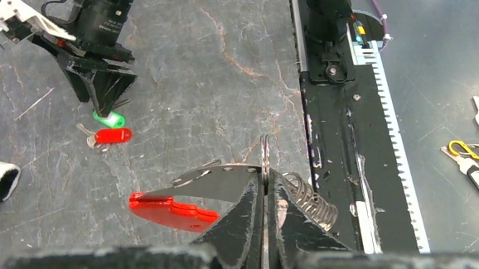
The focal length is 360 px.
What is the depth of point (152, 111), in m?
0.514
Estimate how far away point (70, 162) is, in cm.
47.4
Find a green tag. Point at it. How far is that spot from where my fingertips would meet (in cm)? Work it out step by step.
Where the fingertips would meet: at (266, 181), depth ≈ 14.9 cm
Green tag: at (114, 122), depth ≈ 50.1 cm
Ahead = object depth - fingertip depth = 50.1 - 14.9 = 35.2 cm
Right of the fingertips ≈ -21.7 cm
Down from the fingertips ≈ -3.8 cm
Straight-line distance = sqrt(ahead^2 + right^2 + down^2) = sqrt(35.2^2 + (-21.7)^2 + (-3.8)^2) = 41.5 cm
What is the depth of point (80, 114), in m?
0.508
